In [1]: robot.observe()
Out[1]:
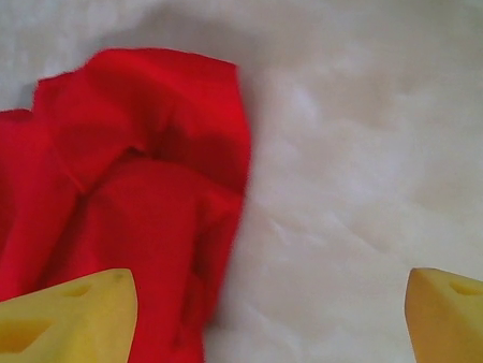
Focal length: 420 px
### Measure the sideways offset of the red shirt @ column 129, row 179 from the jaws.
The TCP must translate sideways to align with the red shirt @ column 129, row 179, by 2.4 inches left.

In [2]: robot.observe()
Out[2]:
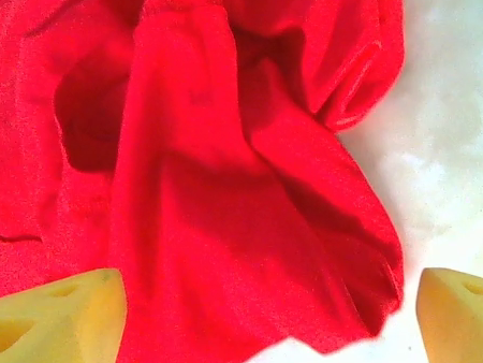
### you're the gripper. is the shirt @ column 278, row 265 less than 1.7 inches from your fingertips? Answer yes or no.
no

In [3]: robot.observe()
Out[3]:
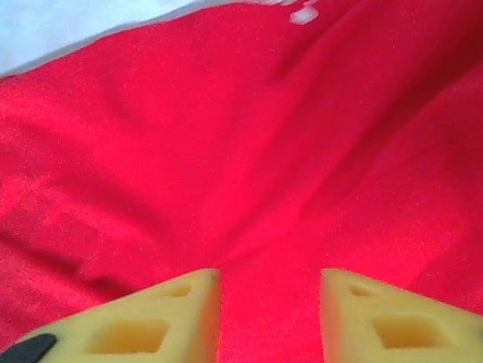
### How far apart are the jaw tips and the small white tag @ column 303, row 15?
The Euclidean distance from the gripper fingertips to the small white tag @ column 303, row 15 is 4.2 inches.

